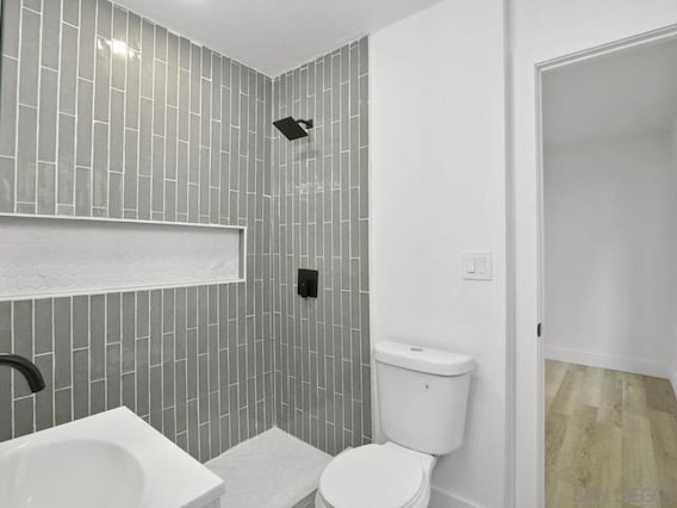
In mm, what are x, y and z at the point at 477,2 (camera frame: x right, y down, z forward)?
(588, -1064, 1528)

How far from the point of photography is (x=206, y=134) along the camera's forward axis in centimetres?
194

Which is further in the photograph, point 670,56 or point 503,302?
point 670,56

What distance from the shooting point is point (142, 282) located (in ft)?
5.65

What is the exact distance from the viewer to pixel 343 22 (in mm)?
1771

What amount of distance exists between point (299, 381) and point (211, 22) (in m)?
1.99

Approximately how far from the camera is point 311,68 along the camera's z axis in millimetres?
2103

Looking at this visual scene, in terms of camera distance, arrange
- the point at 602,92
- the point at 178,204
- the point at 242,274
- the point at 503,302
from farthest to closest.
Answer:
the point at 602,92 → the point at 242,274 → the point at 178,204 → the point at 503,302

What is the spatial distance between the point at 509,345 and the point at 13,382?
193 centimetres

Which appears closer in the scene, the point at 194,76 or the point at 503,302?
the point at 503,302

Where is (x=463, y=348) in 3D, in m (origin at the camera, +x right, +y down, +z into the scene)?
(0.54, 0.41, 1.57)

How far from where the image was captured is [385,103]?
180 cm

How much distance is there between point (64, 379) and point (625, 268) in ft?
15.0

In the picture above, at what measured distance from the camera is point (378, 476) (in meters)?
1.28

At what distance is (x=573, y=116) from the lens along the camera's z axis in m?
3.09

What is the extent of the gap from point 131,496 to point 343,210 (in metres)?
1.47

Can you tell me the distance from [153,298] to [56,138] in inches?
30.5

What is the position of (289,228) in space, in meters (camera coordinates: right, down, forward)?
(-0.31, -0.16, 2.21)

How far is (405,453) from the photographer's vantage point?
1.43 m

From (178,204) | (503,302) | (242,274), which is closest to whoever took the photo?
(503,302)

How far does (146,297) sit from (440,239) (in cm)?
140

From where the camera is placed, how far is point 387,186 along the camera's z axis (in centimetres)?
179

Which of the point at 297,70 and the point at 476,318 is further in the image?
the point at 297,70
